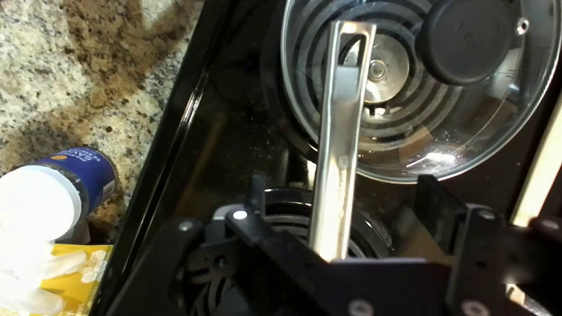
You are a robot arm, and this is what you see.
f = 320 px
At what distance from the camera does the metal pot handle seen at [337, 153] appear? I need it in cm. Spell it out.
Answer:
Seventeen centimetres
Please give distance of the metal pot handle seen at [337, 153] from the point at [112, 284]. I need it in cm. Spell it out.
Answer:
Twenty-eight centimetres
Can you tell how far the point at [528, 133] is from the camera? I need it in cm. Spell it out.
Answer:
Twenty-nine centimetres
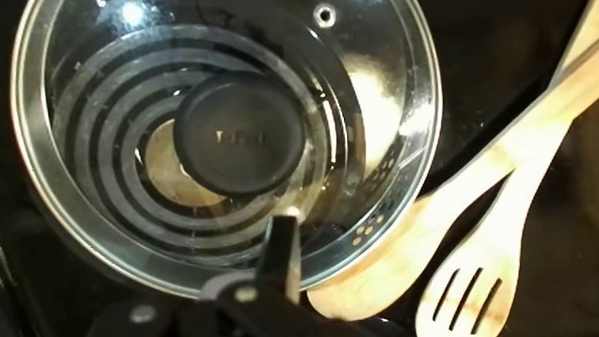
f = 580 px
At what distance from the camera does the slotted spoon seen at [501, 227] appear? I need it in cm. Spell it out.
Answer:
Thirty-six centimetres
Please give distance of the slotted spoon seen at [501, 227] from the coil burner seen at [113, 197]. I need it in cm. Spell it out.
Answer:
Twenty-three centimetres
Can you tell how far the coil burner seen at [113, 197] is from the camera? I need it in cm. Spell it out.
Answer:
Thirty-three centimetres
